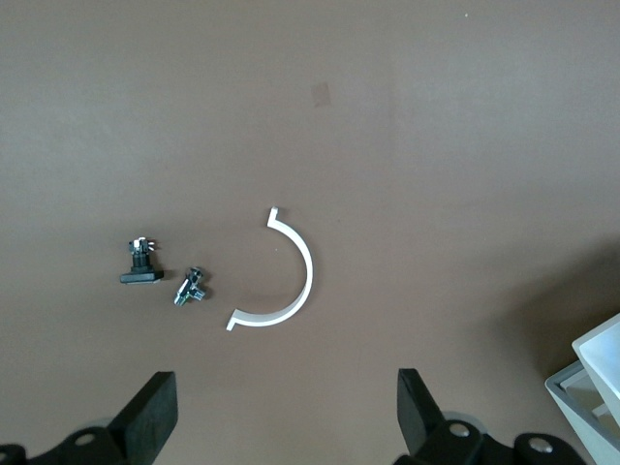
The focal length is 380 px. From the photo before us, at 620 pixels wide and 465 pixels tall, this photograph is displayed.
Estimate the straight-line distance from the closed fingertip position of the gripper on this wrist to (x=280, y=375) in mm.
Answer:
457

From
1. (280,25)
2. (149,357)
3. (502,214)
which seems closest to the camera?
(280,25)

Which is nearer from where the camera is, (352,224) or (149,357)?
(352,224)

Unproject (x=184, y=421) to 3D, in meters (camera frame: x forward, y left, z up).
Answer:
(0.605, 0.209, -0.301)

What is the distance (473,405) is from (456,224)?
306 mm

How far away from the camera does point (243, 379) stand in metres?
0.592

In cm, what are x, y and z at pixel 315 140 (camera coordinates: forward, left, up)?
(51.8, -0.3, 13.2)

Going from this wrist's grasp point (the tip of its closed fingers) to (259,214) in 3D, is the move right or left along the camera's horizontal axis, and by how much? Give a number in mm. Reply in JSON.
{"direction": "left", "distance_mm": 67}

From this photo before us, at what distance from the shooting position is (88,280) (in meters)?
0.553

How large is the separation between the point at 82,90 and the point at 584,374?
0.836 metres

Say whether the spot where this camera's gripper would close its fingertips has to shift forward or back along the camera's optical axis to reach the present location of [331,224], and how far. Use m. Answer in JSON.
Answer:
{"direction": "forward", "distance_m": 0.378}

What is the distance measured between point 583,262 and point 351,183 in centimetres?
37.4

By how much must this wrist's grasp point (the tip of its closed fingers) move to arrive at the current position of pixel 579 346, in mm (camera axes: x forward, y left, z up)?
(252, -309, -61)

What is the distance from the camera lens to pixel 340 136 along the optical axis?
0.517 m

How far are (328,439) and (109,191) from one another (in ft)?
1.692

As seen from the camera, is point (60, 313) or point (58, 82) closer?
point (58, 82)

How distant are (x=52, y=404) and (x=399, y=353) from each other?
1.831 feet

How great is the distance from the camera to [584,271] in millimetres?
565

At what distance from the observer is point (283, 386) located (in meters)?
0.596

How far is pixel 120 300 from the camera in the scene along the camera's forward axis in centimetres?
56.1

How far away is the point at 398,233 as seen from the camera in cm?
54.8

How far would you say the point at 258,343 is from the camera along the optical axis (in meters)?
0.579

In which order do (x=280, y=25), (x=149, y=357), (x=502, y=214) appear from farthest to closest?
(x=149, y=357)
(x=502, y=214)
(x=280, y=25)

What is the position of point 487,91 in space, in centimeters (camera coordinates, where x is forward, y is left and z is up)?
(50.9, -23.8, 19.8)

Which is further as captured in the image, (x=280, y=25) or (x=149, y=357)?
(x=149, y=357)

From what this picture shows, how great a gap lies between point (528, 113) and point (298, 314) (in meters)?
0.434

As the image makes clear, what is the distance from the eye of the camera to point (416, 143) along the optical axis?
1.711ft
